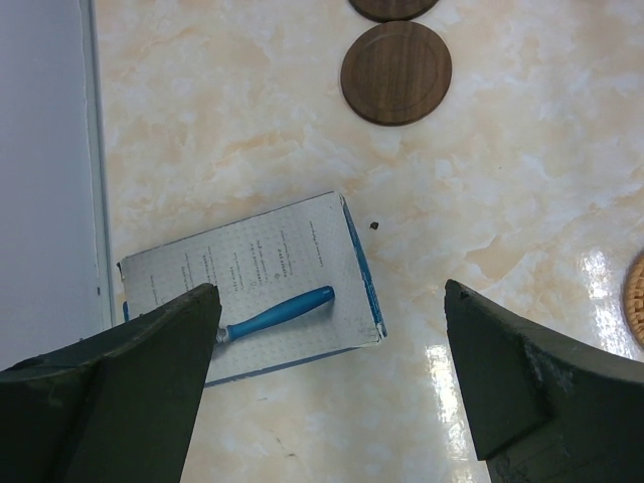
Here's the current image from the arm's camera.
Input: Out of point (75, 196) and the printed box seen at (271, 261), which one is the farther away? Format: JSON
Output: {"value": "point (75, 196)"}
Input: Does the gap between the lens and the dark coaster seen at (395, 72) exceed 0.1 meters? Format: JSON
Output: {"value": true}
